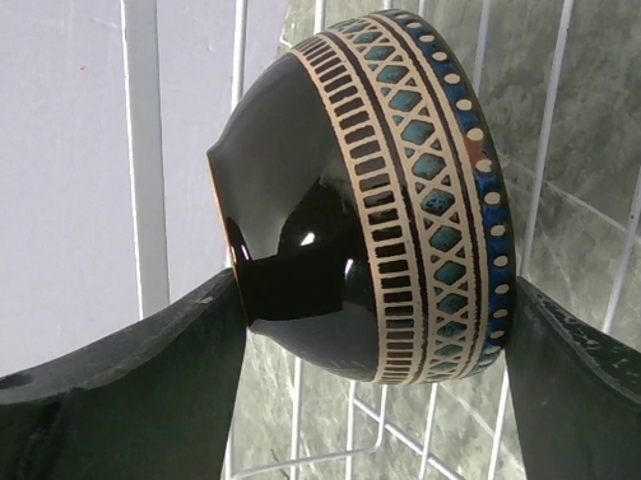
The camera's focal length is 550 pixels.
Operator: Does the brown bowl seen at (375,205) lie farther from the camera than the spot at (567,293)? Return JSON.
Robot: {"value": false}
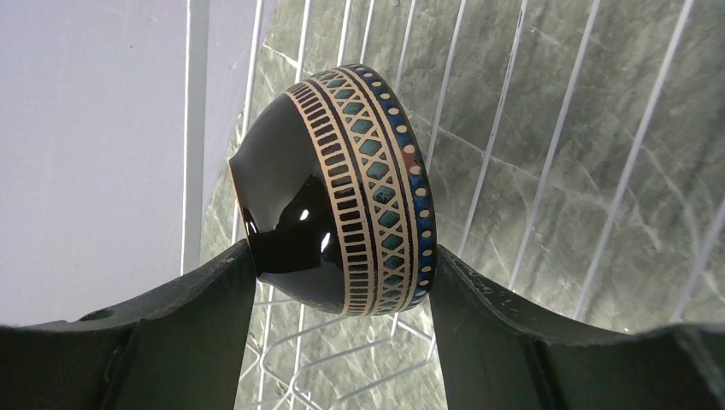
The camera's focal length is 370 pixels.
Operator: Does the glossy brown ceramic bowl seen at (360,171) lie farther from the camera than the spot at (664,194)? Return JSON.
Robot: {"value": false}
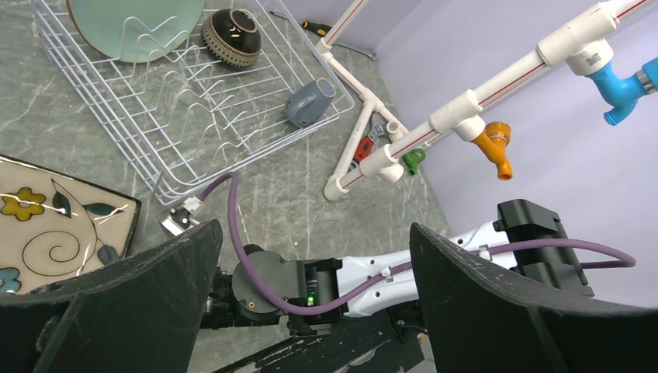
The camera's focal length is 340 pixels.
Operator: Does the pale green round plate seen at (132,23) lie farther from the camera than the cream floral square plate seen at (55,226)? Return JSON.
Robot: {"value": true}
